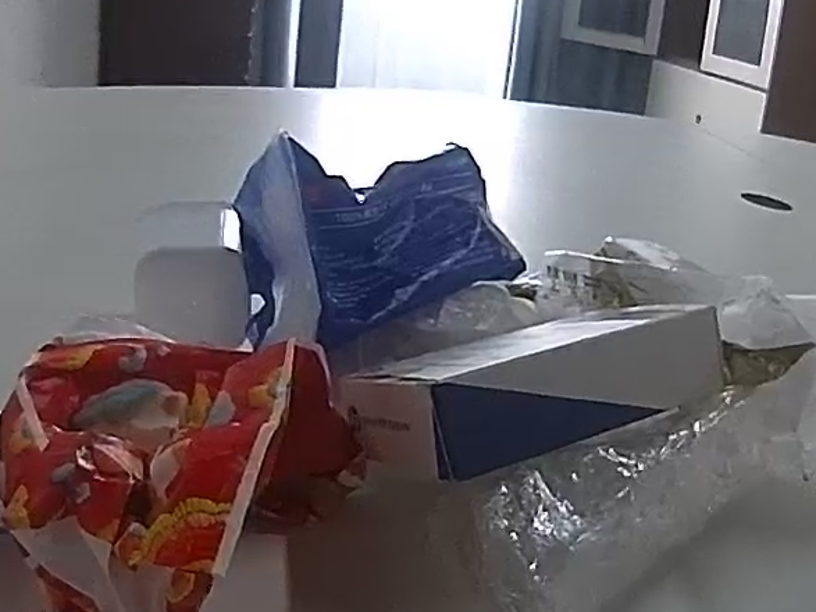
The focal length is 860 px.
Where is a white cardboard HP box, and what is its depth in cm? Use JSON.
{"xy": [456, 413], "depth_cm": 24.8}
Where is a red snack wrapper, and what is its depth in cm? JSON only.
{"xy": [93, 502], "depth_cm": 20.6}
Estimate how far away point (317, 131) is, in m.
0.922
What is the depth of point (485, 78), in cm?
368.9
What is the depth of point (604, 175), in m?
0.857
